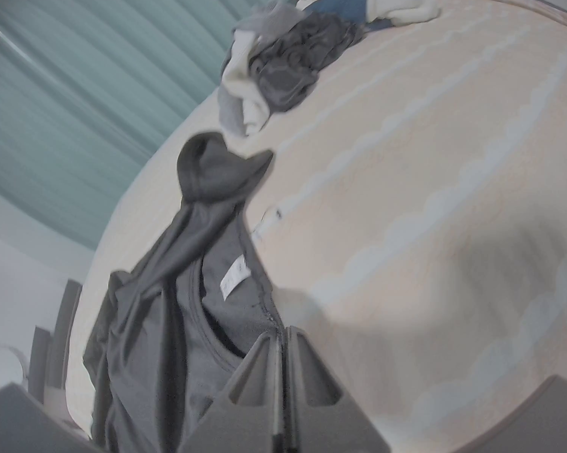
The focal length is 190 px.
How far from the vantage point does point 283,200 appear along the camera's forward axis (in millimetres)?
165

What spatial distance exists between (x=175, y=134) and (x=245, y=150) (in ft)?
2.949

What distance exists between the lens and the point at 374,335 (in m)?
0.083

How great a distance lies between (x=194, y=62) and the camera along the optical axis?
40.72 inches

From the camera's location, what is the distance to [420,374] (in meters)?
0.063

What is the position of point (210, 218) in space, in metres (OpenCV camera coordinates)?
(-0.072, -0.008, 0.184)

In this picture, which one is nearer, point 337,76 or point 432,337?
point 432,337

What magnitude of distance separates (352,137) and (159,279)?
239mm

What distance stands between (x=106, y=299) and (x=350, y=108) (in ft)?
1.586

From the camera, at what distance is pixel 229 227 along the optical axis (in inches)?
7.29

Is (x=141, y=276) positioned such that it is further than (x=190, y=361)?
Yes

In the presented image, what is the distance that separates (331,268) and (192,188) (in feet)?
0.431

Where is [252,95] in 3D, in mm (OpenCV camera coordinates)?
(-43, -184, 244)

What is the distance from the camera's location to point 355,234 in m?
0.115

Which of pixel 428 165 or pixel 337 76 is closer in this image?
pixel 428 165

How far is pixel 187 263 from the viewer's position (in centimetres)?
18.8

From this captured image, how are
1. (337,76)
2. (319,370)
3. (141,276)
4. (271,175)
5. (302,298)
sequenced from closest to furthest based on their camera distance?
(319,370) < (302,298) < (271,175) < (337,76) < (141,276)

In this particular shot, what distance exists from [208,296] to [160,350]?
8.0cm

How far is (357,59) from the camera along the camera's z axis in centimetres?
22.8

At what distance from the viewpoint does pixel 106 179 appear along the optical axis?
1.394 m

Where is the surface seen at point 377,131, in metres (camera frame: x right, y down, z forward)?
(0.077, -0.077, 0.142)

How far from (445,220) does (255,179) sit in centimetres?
15.7

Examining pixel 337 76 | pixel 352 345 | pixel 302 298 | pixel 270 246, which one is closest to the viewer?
pixel 352 345
